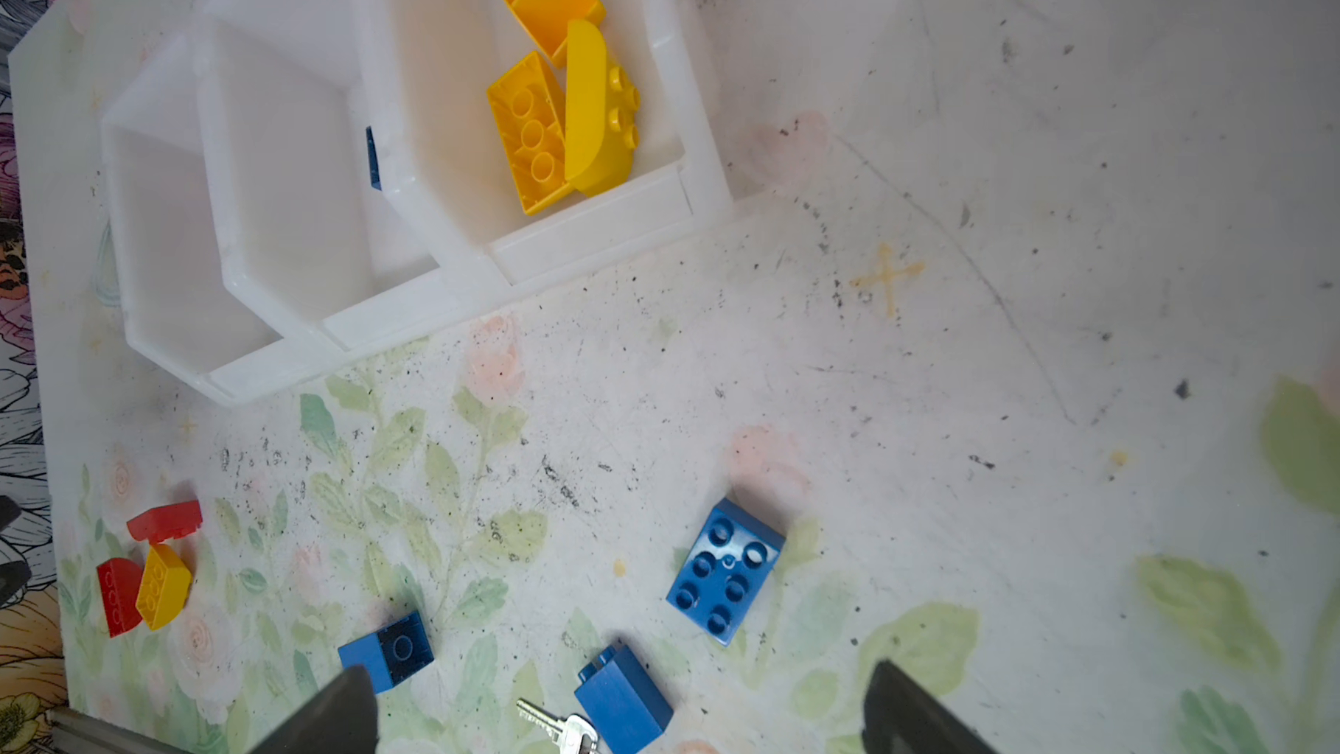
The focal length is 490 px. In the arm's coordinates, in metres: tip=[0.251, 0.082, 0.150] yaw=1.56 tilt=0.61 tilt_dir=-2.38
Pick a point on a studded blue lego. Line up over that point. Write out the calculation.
Studded blue lego: at (733, 556)
Going straight down, the gripper lands at: (757, 517)
Error right in the picture ≈ -0.008 m
Error up in the picture ≈ -0.014 m
Picture right, in the arm's axes = (cos(yaw), sin(yaw)) = (cos(1.56), sin(1.56)) = (0.011, 1.000)
Picture up, in the arm's axes = (-sin(yaw), cos(yaw)) = (-1.000, 0.011)
Move = error right × picture right + error up × picture up = -0.008 × (0.011, 1.000) + (-0.014) × (-1.000, 0.011) = (0.014, -0.008) m
Target = tip + move = (0.251, 0.082) + (0.014, -0.008) = (0.265, 0.074) m
Length of the move = √(0.014² + (-0.008)²) = 0.016 m
Lined up already (within 0.02 m)? 0.016 < 0.02, so yes
